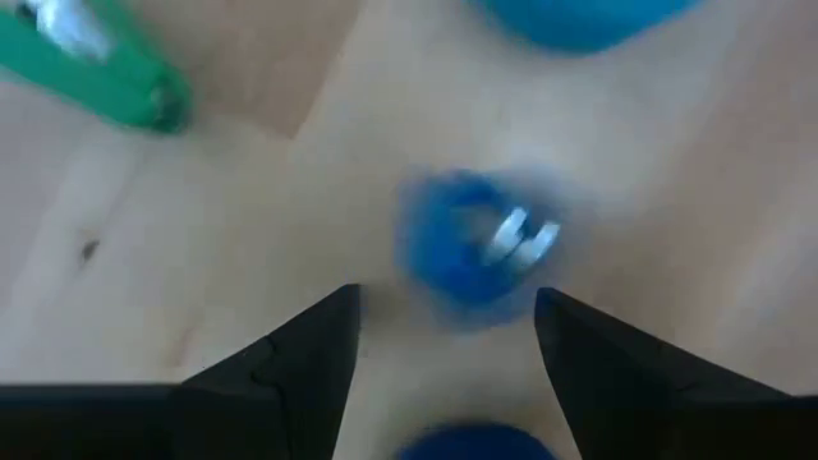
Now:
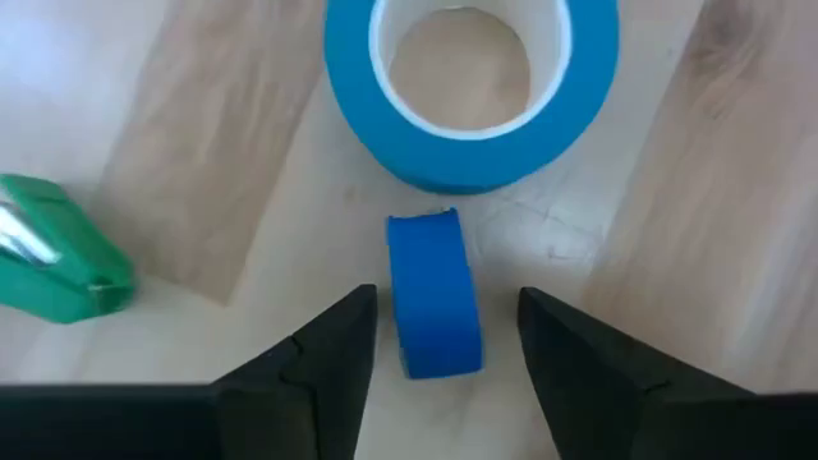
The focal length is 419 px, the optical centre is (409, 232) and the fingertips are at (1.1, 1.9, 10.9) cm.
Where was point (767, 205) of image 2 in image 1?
out of view
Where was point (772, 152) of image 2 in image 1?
out of view
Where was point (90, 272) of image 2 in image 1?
[151, 67]
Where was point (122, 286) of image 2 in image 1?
[181, 98]
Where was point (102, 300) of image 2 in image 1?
[162, 109]
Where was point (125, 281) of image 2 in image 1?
[185, 94]
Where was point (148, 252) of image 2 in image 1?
[207, 76]
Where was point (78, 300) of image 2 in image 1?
[138, 100]
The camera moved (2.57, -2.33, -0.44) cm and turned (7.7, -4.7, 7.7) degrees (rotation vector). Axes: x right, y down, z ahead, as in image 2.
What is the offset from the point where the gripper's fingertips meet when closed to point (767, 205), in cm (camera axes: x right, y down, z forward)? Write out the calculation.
In image 1: out of view, so can't triangulate
Estimated depth ≈ 10.3 cm
Right of the camera = (x − centre x) × depth / focal length = (767 − 409) × 10.3 / 419 = 8.8 cm
Down from the camera = (y − centre y) × depth / focal length = (205 − 232) × 10.3 / 419 = -0.7 cm
Offset = (right, down, depth) − fingertips = (8.8, -0.7, 10.3) − (1.1, 1.9, 10.9) = (7.7, -2.6, -0.6) cm
Would the fingertips close on that exact spot? no
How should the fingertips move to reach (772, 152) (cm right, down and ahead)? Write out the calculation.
In image 1: out of view, so can't triangulate
Estimated depth ≈ 10.3 cm
Right of the camera = (x − centre x) × depth / focal length = (772 − 409) × 10.3 / 419 = 8.9 cm
Down from the camera = (y − centre y) × depth / focal length = (152 − 232) × 10.3 / 419 = -2.0 cm
Offset = (right, down, depth) − fingertips = (8.9, -2.0, 10.3) − (1.1, 1.9, 10.9) = (7.8, -3.9, -0.6) cm
Would the fingertips close on that exact spot? no
